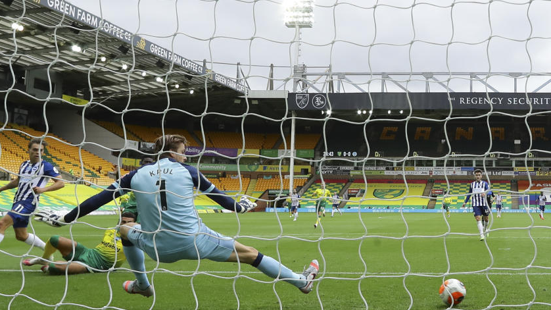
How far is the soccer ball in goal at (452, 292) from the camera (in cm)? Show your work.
Edges: (452, 278), (452, 306)
Real size ≈ 21.5 cm
Size in the image = 306 - 278 = 28 px
Focal length ≈ 530 px
Distance = focal length * real size / size in the image = 530 * 21.5 / 28 = 407.0 cm
